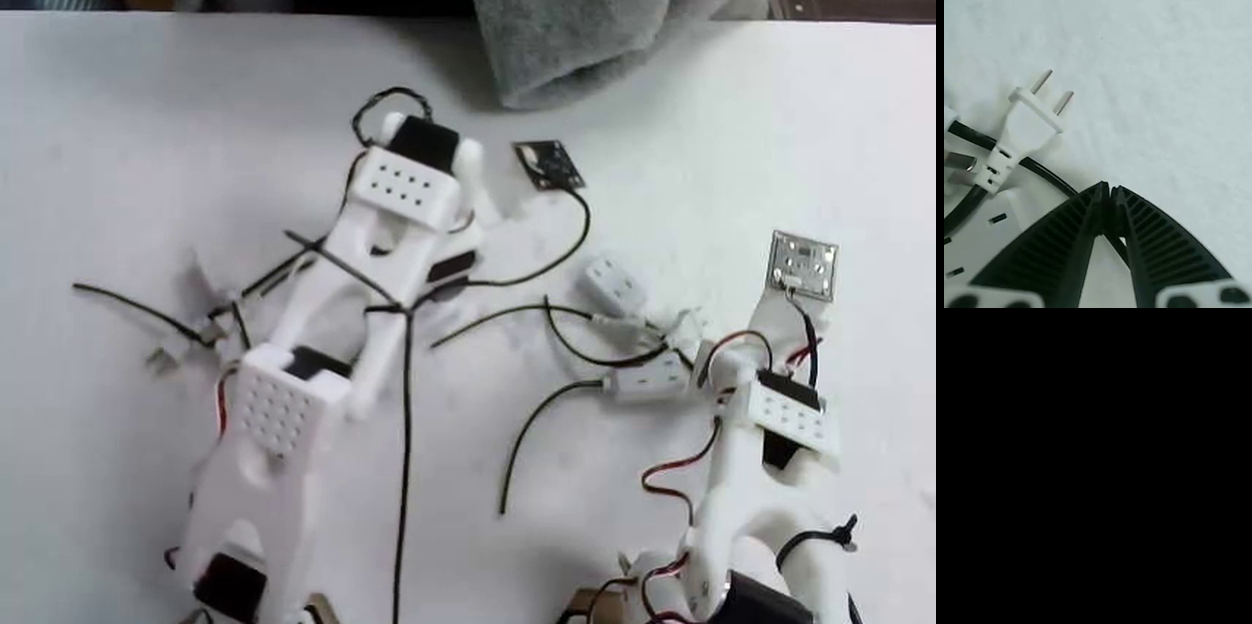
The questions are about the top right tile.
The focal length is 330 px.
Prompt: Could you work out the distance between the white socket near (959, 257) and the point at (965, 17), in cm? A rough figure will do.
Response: 10 cm.

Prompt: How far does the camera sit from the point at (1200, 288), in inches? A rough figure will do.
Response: 3 in.

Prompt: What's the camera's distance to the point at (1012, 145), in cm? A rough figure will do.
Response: 12 cm.

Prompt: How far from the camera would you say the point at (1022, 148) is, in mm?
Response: 125 mm.

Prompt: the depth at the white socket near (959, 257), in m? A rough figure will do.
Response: 0.13 m.

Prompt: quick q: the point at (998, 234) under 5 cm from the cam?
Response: No.

